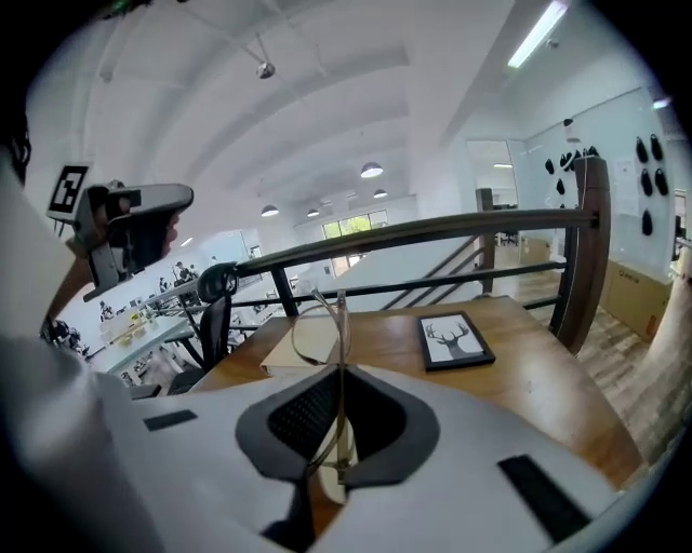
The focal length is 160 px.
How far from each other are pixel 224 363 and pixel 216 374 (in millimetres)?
53

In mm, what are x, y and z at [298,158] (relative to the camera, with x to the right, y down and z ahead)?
(-1231, -3293, 3656)

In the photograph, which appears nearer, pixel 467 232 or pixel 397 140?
pixel 467 232

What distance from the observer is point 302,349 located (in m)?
0.393

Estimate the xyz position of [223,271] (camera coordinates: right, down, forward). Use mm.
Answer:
(-537, -47, 624)

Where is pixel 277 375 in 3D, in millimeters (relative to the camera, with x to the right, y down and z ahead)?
(-172, 235, 364)

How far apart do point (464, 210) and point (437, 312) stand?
9.188 ft

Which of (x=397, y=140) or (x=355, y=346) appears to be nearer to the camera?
(x=355, y=346)

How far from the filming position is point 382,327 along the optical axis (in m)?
0.479

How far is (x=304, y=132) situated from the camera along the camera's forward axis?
2795 mm

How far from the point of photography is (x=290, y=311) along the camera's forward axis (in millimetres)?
762

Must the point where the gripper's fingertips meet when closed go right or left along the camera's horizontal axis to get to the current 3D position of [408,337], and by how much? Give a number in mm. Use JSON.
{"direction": "right", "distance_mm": 173}

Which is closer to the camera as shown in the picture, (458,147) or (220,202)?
(458,147)

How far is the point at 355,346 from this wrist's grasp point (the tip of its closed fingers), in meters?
0.346

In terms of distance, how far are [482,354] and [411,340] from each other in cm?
17.1

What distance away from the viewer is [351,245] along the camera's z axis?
0.585 meters

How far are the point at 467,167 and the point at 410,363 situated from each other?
3.284 meters

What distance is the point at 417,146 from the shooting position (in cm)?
299.1

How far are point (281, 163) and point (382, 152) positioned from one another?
2.875 m

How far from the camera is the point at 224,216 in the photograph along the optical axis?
4394mm

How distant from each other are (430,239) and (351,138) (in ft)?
14.561

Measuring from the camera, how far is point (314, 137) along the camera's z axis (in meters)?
3.037

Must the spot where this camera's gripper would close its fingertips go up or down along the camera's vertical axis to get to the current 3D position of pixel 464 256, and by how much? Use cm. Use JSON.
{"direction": "up", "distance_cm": 37.0}

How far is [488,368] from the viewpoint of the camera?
0.792ft

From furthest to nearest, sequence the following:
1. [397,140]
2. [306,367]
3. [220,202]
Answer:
1. [220,202]
2. [397,140]
3. [306,367]

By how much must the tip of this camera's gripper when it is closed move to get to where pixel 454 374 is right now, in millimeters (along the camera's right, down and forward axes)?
(221, 128, 156)

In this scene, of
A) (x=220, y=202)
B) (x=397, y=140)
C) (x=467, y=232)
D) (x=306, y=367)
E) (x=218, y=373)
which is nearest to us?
(x=306, y=367)
